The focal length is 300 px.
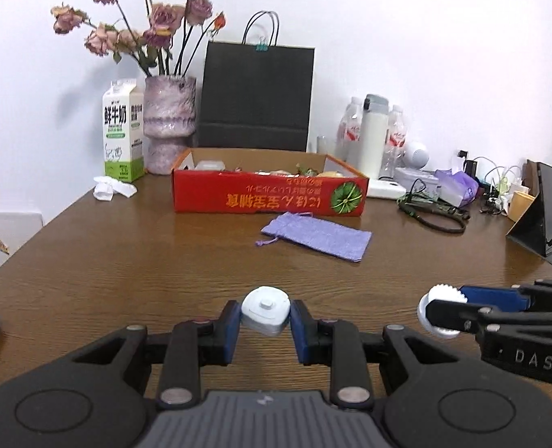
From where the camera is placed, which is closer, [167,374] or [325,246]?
[167,374]

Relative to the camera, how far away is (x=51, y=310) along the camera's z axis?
0.22 m

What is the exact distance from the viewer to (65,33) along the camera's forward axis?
45.1 cm

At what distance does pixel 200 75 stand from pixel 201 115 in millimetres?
149

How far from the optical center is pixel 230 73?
621mm

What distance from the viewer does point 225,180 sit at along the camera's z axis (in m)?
0.46

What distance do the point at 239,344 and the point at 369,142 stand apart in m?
0.59

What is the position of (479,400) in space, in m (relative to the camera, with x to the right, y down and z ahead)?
(0.046, 0.039, 0.048)

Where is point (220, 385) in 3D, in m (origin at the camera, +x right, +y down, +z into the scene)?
(-0.038, 0.113, 0.188)

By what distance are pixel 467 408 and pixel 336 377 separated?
1.31 inches

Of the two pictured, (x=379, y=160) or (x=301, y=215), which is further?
(x=379, y=160)

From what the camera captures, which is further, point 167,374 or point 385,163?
point 385,163

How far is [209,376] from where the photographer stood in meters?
0.19

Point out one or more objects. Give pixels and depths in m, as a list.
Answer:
- small pale grey rounded-triangle gadget (265, 313): 0.136 m
- milk carton (121, 132): 0.568 m
- black paper bag (257, 99): 0.649 m
- purple drawstring pouch (320, 241): 0.406 m
- cap (447, 295): 0.185 m
- brown table (115, 254): 0.336 m

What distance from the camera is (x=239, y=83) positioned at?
63.1 centimetres

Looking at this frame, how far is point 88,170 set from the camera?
761 mm

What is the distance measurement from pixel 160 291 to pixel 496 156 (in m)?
1.14

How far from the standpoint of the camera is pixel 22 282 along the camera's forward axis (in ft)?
0.82
